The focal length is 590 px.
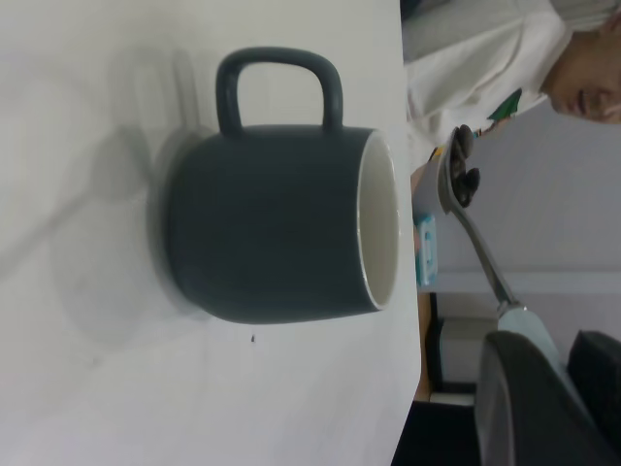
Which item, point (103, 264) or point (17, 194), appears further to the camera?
point (103, 264)

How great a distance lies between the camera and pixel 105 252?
230 mm

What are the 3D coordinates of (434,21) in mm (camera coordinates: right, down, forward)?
(185, -345, 947)

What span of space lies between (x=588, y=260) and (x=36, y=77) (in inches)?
67.75

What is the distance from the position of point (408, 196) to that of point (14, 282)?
0.66m

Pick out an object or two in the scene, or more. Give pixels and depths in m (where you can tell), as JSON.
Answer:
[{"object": "grey cup", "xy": [271, 227], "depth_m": 0.239}, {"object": "spoon", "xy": [471, 227]}, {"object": "person", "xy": [504, 69], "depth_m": 0.976}]

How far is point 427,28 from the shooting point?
3.111 feet

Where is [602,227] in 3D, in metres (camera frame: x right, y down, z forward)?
(0.787, -0.034, 1.657)

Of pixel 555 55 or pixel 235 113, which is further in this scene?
pixel 555 55

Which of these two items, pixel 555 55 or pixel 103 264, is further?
pixel 555 55

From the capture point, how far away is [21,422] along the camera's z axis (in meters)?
0.19

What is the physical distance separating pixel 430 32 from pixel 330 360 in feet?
2.16

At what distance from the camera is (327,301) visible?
24.1 cm

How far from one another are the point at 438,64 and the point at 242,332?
2.466 ft

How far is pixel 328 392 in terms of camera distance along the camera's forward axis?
469 millimetres

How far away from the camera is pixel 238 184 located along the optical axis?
24.9 centimetres

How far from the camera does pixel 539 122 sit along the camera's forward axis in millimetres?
1639

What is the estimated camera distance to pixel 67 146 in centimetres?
21.3
